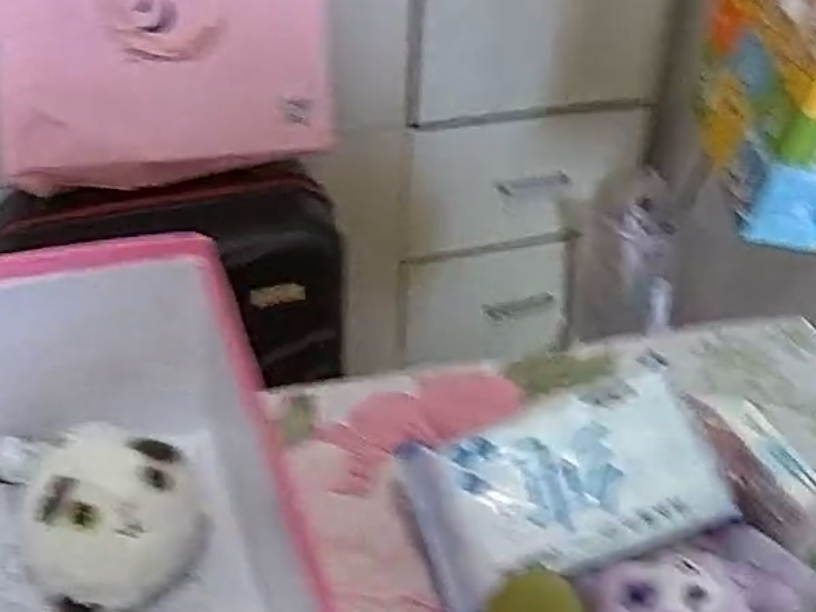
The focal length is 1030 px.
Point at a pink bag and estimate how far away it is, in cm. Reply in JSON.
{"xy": [163, 33], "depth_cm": 84.3}
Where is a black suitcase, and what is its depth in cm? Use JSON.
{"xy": [279, 273], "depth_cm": 92.8}
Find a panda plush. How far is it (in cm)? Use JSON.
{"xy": [108, 526], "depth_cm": 34.6}
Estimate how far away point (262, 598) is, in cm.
39.8
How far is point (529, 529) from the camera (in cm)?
40.9
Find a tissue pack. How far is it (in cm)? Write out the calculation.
Pixel: (567, 485)
Endpoints: (423, 547), (699, 433)
Size in the image = √((699 - 423)² + (547 - 433)²) = 299 px
True size ≈ 12.6 cm
Depth = focal length · true size / size in the image = 1030 · 12.6 / 299 = 43.4 cm
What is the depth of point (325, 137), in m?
0.924
